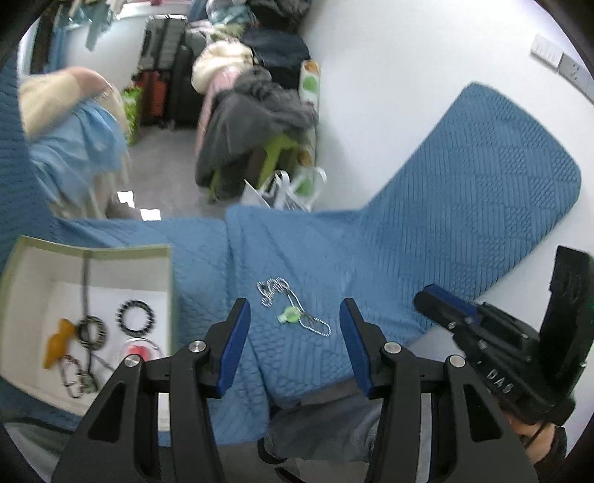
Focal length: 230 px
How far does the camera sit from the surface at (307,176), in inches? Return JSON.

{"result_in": 31}

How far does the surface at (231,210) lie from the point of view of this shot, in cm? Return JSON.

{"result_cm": 43}

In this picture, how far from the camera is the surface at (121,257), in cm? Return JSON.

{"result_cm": 19}

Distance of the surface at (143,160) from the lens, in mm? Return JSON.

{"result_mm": 1024}

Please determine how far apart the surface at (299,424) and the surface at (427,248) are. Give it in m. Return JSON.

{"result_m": 0.47}

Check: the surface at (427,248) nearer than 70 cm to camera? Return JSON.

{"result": true}

